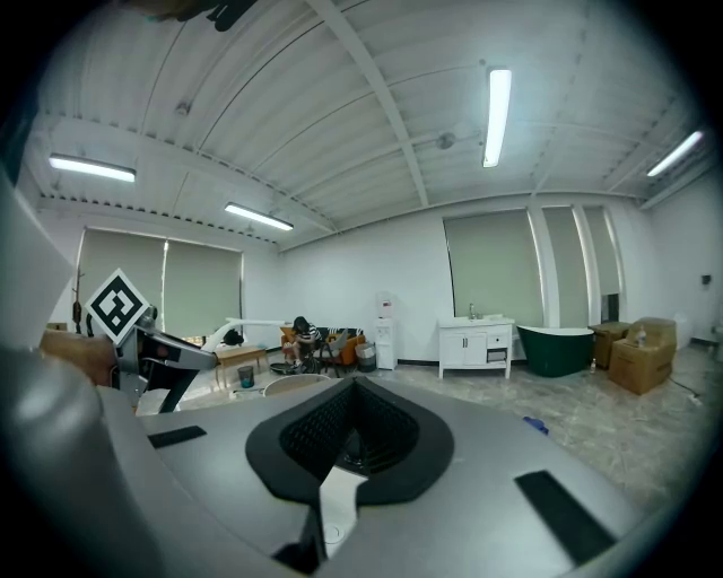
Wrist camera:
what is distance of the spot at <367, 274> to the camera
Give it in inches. Somewhere near 125.2 inches.
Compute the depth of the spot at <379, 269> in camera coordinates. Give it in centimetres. Roughly 307.7 centimetres.
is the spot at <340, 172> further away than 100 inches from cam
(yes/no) no
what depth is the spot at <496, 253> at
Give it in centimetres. 221.5 centimetres, roughly.
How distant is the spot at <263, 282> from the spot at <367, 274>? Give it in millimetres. Estimated: 2577 millimetres.
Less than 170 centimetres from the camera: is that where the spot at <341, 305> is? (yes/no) no
